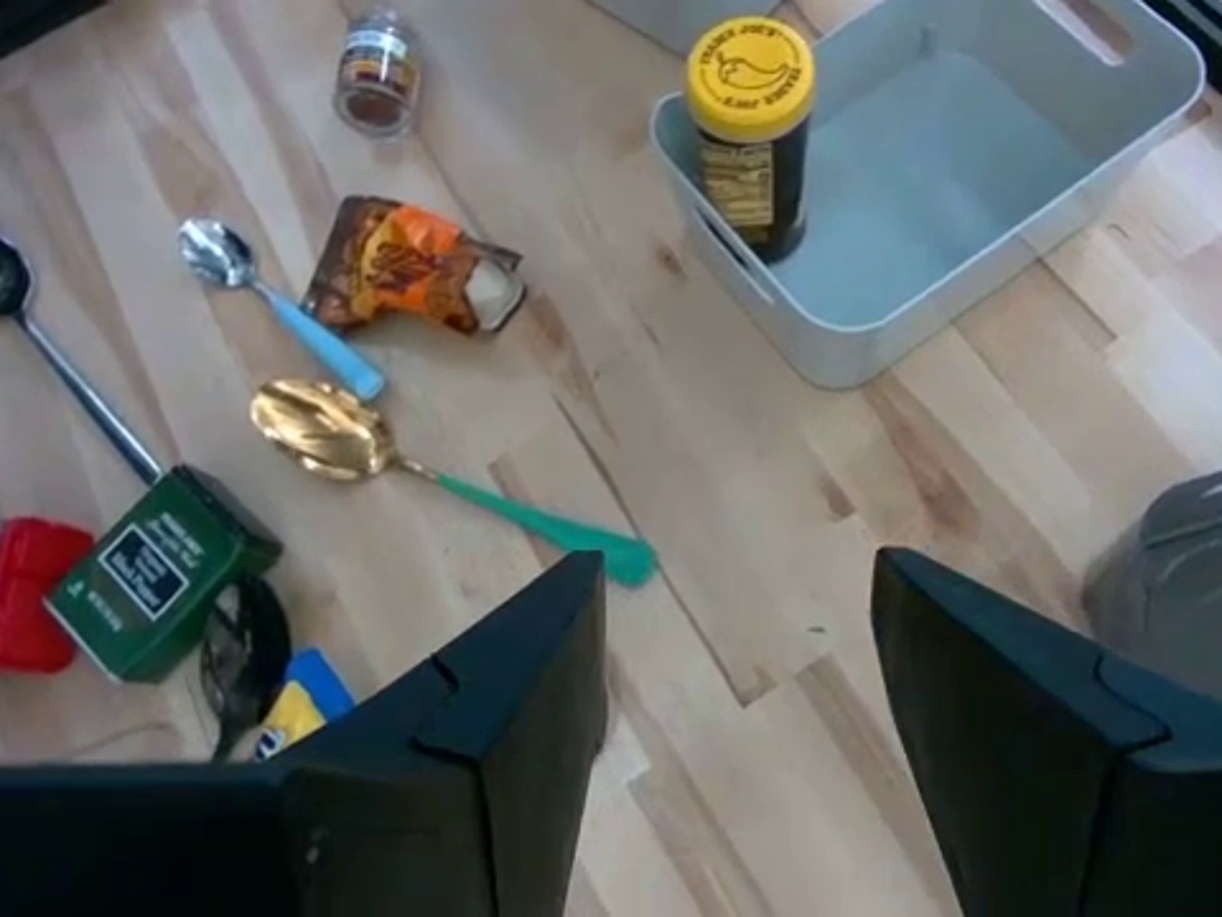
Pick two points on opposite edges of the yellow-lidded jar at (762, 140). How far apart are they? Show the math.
Physical size ≈ 4.1 cm
Edge pixels: (701, 140), (805, 140)
Size in pixels = 805 - 701 = 104 px
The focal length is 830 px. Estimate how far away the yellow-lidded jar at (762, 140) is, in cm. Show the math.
Distance from the camera = focal length * physical size / size in pixels = 830 * 4.1 / 104 = 32.7 cm
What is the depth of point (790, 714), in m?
0.343
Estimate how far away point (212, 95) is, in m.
0.485
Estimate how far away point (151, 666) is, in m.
0.359
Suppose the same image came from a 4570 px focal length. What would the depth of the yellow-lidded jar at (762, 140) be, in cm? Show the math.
Distance from the camera = focal length * physical size / size in pixels = 4570 * 4.1 / 104 = 180.2 cm
